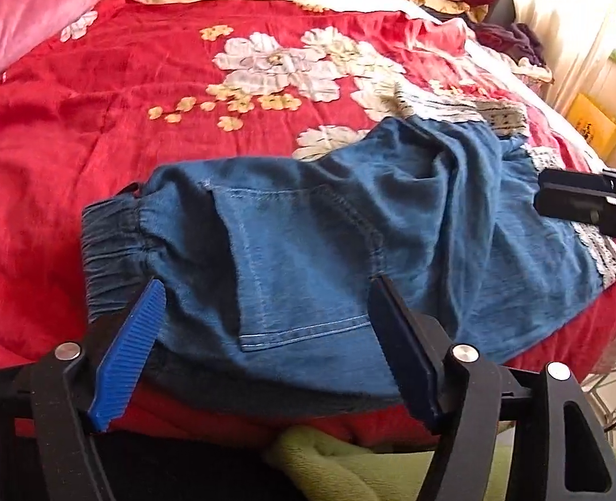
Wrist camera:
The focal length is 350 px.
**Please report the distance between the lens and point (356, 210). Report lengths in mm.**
234

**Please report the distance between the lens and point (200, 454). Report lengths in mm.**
162

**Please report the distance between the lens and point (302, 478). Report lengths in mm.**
145

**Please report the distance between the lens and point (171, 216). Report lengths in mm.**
175

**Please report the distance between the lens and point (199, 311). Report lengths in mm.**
157

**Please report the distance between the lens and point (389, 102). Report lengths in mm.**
392

